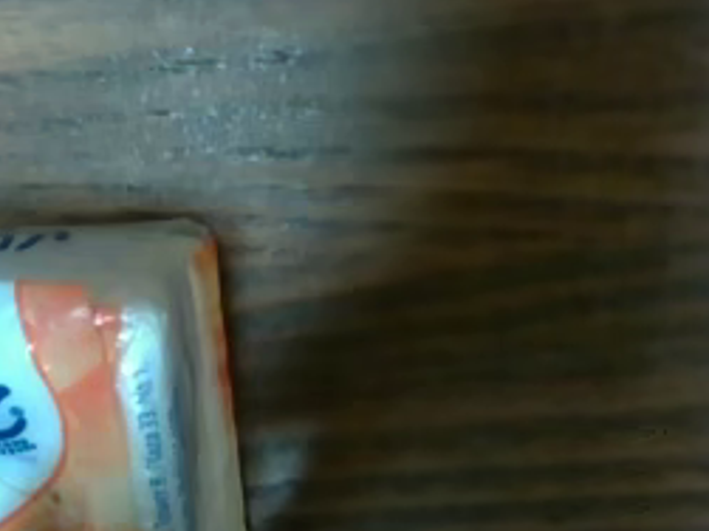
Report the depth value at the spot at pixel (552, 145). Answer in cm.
about 8.3 centimetres
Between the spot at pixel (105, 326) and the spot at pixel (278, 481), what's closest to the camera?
the spot at pixel (105, 326)
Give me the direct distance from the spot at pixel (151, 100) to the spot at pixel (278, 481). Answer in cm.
about 4.0 centimetres
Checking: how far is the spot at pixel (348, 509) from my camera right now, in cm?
about 9.5 centimetres
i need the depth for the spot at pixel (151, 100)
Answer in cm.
about 8.2 centimetres
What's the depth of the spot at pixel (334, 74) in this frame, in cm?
about 8.1 centimetres
